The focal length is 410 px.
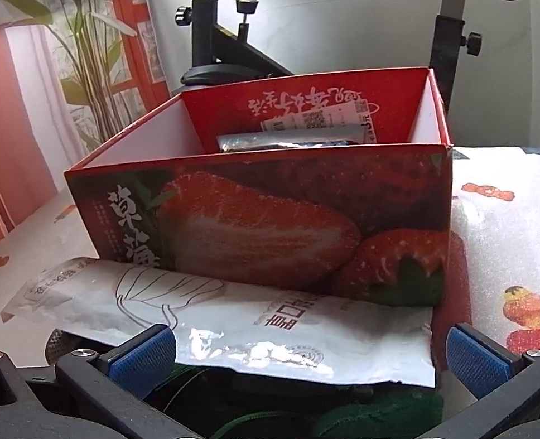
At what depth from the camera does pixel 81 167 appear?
0.341 m

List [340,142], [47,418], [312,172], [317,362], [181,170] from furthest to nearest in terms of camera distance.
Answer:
[340,142]
[181,170]
[312,172]
[317,362]
[47,418]

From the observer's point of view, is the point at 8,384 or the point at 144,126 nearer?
the point at 8,384

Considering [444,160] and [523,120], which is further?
[523,120]

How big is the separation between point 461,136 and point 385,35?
0.375m

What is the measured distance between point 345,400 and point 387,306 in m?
0.111

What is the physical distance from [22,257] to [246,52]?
0.706 m

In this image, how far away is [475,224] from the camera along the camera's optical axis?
361 millimetres

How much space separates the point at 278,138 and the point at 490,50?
0.880m

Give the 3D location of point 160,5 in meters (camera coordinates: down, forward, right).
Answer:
(-0.702, 1.220, -0.376)

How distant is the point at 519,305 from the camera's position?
0.264m

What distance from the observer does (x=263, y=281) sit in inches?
12.56

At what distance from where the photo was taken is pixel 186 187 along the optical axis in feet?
0.957

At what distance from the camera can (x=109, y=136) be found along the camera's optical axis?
2.592 feet

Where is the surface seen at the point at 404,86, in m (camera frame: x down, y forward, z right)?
(-0.144, 0.414, 0.141)

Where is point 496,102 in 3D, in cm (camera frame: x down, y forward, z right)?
(-34.6, 104.5, 64.7)

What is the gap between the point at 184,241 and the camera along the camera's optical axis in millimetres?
322

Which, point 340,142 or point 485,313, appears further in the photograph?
point 340,142

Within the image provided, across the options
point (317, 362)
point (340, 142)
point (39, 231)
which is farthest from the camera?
point (39, 231)

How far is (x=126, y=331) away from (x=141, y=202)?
124 mm

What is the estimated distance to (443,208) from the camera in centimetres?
24.2

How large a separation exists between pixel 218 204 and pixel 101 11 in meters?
0.667

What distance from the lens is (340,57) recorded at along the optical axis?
45.28 inches
